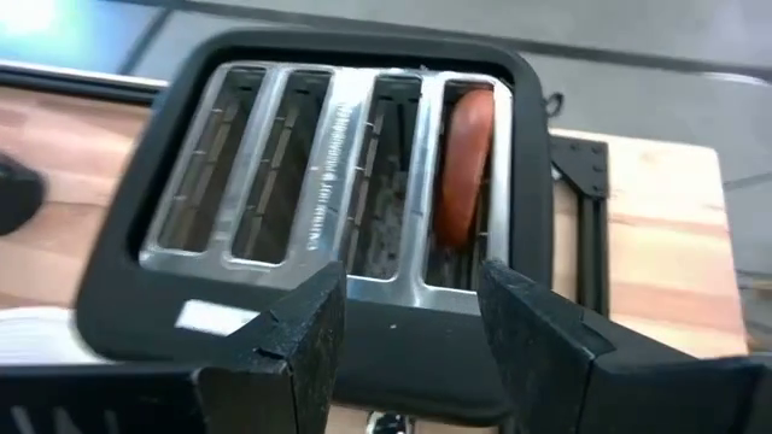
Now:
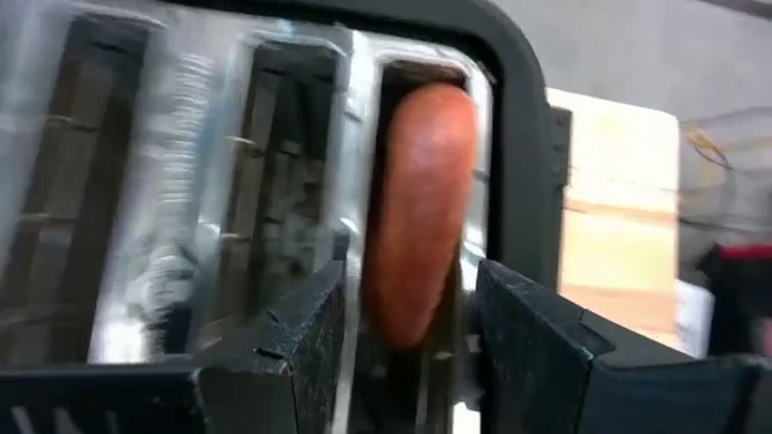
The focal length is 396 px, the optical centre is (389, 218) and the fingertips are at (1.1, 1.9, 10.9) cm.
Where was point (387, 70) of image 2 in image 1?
[447, 88]
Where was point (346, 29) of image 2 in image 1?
[427, 69]
